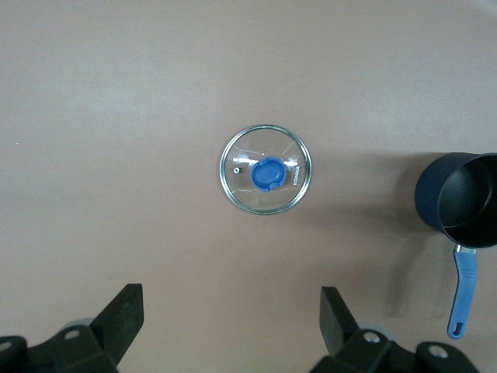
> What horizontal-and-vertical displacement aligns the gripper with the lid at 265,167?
right: 1.4 inches and up: 2.7 inches
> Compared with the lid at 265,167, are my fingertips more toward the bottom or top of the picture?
bottom
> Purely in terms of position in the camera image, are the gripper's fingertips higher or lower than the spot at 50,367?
higher
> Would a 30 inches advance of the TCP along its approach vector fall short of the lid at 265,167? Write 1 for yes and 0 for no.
0
